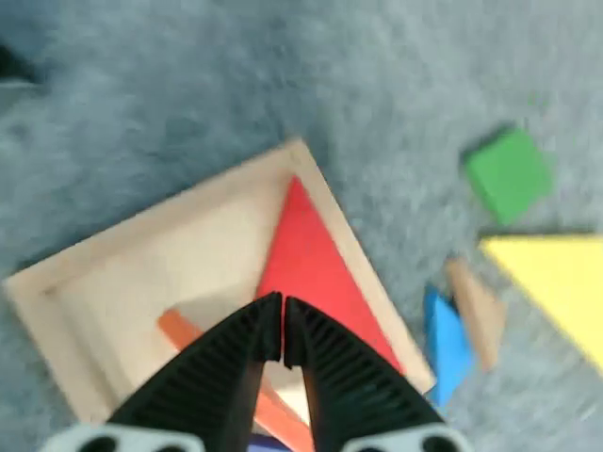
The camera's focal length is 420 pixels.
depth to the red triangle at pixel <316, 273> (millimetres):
172
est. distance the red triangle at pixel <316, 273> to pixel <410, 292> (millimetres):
48
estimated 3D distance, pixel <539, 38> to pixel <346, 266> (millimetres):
164
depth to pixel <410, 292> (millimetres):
192
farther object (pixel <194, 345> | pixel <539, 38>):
pixel <539, 38>
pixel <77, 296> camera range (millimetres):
156
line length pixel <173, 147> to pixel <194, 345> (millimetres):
98
